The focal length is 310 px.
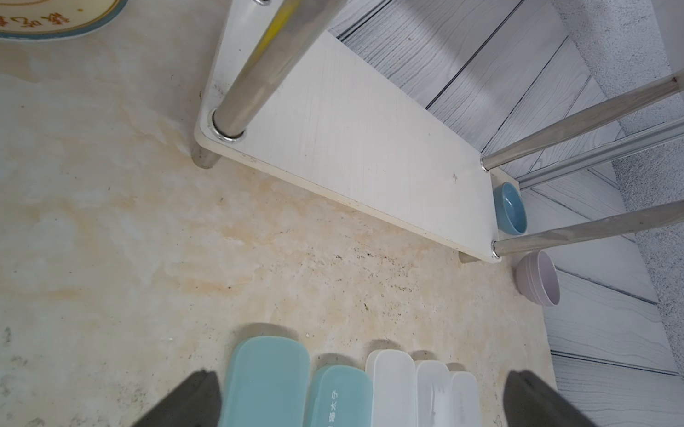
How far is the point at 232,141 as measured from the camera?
257mm

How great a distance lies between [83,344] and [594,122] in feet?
2.05

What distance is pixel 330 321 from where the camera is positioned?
35.6cm

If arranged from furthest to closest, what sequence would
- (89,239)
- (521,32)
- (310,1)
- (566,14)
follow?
(521,32) → (566,14) → (89,239) → (310,1)

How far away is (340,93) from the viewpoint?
1.187 feet

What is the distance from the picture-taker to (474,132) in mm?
714

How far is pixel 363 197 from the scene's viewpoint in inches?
13.47

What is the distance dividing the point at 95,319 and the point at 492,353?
1.884 ft

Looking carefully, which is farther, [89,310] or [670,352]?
[670,352]

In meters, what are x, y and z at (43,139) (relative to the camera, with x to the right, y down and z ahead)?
(-0.220, -0.052, 0.236)

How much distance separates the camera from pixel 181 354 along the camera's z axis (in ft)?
0.85

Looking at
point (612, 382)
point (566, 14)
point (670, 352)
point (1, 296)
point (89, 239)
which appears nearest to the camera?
point (1, 296)

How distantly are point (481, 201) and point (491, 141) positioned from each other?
291 millimetres

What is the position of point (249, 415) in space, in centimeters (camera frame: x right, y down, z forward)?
(-7.6, 15.7, 26.4)

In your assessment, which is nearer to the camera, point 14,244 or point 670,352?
point 14,244

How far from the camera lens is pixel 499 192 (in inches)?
25.96

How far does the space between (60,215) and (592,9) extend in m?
0.68

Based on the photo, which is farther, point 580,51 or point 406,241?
point 580,51

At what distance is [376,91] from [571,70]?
1.361 ft

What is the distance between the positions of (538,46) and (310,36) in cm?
52.7

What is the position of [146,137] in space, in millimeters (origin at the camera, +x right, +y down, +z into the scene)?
(-172, -63, 279)

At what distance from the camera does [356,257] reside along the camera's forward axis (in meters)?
0.40

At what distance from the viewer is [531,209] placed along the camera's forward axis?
84.1cm
